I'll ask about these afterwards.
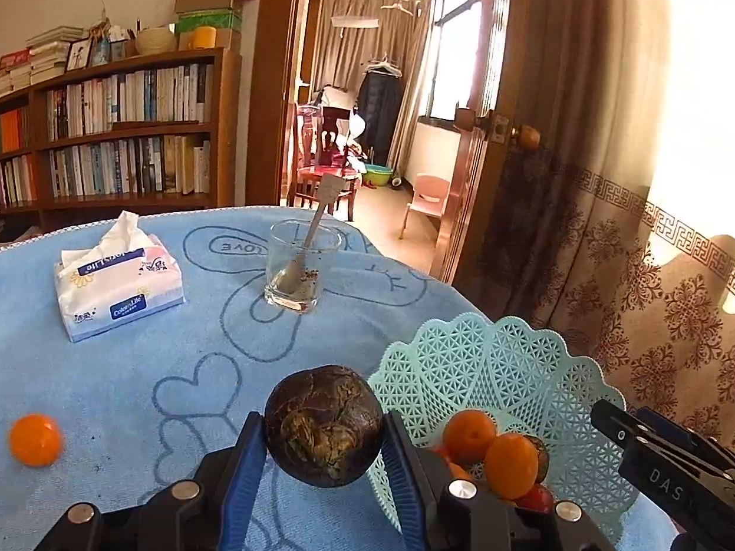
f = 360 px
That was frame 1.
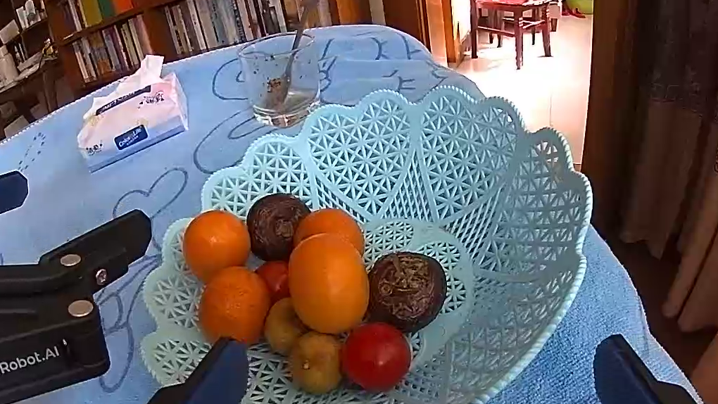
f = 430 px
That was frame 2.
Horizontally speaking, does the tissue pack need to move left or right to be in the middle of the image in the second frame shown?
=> Right.
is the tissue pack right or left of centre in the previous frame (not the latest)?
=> Left.
